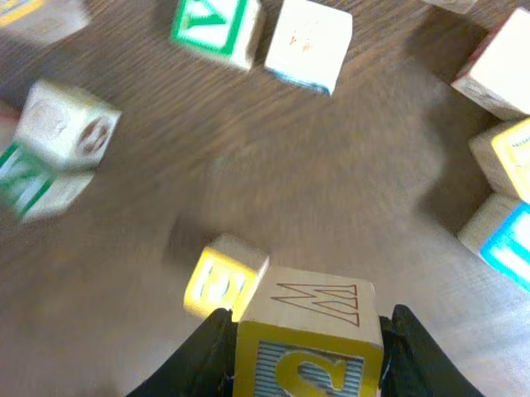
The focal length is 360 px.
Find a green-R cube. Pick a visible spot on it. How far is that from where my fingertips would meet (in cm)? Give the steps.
Where the fingertips would meet: at (287, 328), depth ≈ 9.5 cm
Green-R cube: at (216, 23), depth ≈ 16.2 cm
Ahead = object depth − fingertip depth = 16.2 − 9.5 = 6.7 cm
Right of the fingertips ≈ -3.2 cm
Down from the fingertips ≈ -11.4 cm
Straight-line distance = √(ahead² + right² + down²) = √(6.7² + (-3.2)² + (-11.4)²) = 13.6 cm
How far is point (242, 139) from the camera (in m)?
0.20
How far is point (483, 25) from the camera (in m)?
0.17
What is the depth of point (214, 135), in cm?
20.1
